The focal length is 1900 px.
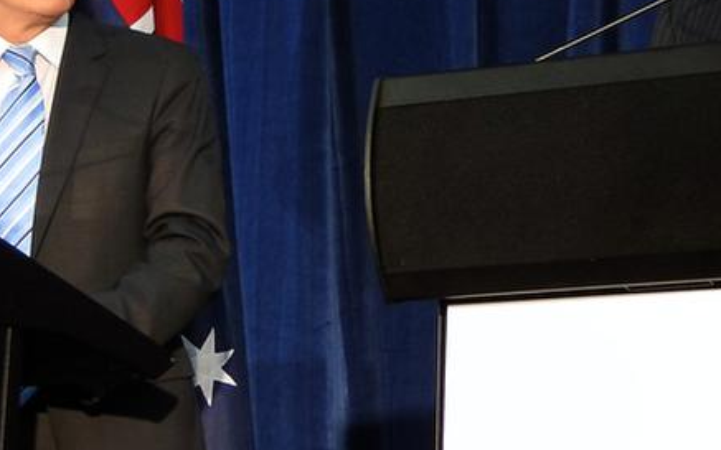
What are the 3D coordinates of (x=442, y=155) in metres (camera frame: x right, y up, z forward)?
(0.08, 0.07, 1.93)

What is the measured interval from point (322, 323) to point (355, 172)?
0.33 metres

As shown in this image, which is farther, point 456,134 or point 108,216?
point 108,216

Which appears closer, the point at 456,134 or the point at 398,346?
the point at 456,134

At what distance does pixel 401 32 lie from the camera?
158 inches

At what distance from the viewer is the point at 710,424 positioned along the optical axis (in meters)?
1.78

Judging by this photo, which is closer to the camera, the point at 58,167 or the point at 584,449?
the point at 584,449

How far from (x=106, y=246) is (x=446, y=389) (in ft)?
3.73

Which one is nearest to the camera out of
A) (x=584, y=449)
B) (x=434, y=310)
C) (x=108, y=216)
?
(x=584, y=449)

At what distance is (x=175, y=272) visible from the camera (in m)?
2.76

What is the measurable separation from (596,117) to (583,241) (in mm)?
121

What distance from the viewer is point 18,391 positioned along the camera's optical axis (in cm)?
215

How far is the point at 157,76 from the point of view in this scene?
3.07m

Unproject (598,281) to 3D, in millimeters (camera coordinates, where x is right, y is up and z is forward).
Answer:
(230, -54, 1845)

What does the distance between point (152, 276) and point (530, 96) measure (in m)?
0.98

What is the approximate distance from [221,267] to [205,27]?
1.33 meters

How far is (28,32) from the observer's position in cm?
322

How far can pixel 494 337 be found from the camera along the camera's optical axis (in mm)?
1887

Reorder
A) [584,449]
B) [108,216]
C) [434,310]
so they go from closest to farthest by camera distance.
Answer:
[584,449], [108,216], [434,310]

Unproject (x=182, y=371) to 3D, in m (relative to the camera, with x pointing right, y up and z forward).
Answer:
(-0.27, -0.22, 2.86)

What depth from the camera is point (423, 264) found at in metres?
1.92

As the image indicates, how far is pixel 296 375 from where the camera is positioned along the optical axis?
3.98m

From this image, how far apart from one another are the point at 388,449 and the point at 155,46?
117cm
